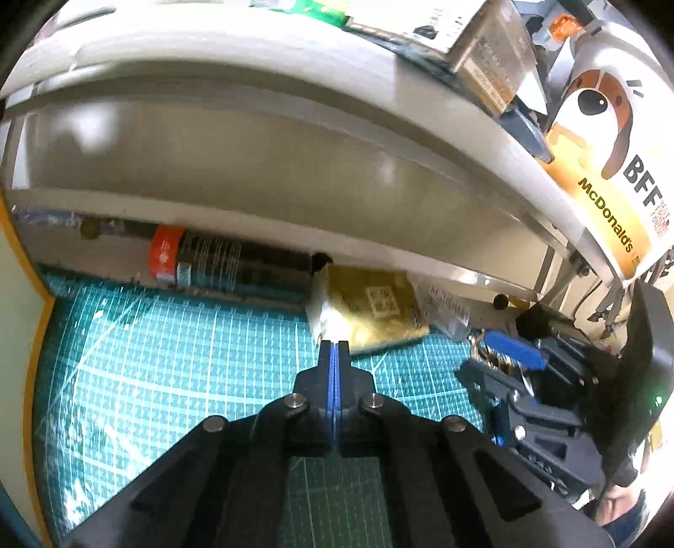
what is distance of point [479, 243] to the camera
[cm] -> 28.1 centimeters.
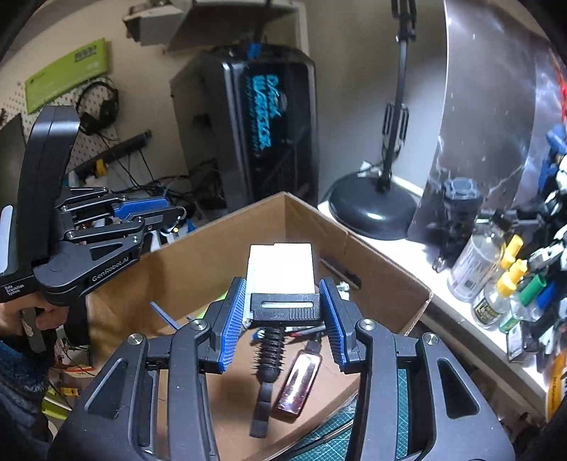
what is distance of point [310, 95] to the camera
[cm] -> 34.8 centimeters.
